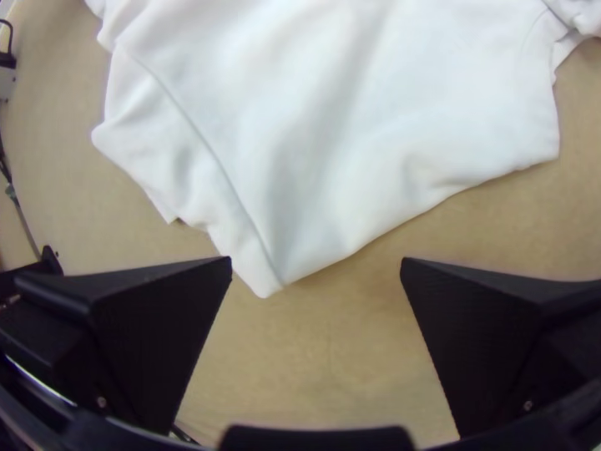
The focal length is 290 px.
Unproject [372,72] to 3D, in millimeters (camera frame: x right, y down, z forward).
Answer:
(40, -85, 141)

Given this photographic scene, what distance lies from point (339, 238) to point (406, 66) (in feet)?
0.344

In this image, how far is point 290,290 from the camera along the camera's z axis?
0.176 meters

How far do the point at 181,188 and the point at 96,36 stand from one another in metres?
0.207

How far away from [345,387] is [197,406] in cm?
14.7

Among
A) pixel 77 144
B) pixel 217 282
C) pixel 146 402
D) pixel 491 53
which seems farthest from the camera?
pixel 77 144

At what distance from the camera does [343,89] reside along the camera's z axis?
139 millimetres

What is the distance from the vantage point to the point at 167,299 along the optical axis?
0.225 ft

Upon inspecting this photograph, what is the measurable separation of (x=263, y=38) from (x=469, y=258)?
0.177m

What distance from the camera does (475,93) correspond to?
0.129m

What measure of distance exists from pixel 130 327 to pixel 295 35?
0.158 m

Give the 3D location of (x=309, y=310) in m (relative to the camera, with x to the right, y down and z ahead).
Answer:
(0.005, 0.054, 0.175)

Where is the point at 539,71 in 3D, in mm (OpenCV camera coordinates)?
(152, -93, 114)

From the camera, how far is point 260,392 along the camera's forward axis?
199 mm

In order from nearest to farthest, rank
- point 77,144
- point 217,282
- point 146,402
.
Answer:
1. point 146,402
2. point 217,282
3. point 77,144

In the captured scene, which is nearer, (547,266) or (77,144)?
(547,266)

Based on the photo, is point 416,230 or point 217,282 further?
point 416,230

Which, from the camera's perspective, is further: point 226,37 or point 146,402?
point 226,37

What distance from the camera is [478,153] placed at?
12.6 cm

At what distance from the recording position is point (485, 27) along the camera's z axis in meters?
0.118

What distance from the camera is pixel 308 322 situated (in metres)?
0.177

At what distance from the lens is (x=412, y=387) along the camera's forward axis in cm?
17.2

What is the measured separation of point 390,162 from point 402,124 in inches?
0.89
